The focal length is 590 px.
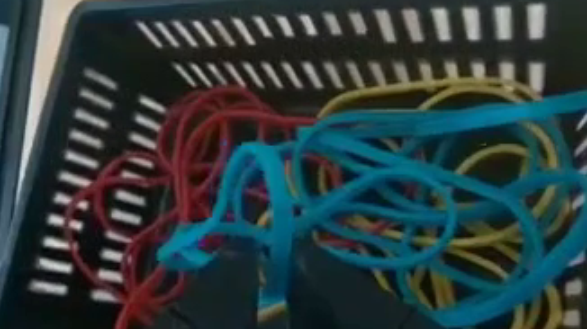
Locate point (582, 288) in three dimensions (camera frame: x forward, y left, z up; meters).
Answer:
(0.141, -0.064, -0.028)

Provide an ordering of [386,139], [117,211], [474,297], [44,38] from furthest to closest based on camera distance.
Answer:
[44,38]
[117,211]
[386,139]
[474,297]

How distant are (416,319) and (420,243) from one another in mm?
87

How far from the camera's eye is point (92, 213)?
187 millimetres

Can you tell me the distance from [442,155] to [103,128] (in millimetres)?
107

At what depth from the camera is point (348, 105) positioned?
7.40 inches

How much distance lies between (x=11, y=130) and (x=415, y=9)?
0.192m

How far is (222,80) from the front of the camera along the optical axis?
0.652ft

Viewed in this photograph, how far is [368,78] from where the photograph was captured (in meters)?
0.181

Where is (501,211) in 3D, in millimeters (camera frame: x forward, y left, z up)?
(155, -51, -12)

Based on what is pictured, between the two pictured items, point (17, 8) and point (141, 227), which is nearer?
point (141, 227)

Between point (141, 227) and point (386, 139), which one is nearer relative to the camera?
point (386, 139)

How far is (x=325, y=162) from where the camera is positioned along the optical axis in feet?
0.577

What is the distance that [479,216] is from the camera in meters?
0.155

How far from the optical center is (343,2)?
0.153 m

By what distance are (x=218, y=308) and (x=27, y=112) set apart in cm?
21.7

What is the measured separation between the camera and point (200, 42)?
182 mm

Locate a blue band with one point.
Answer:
(189, 245)
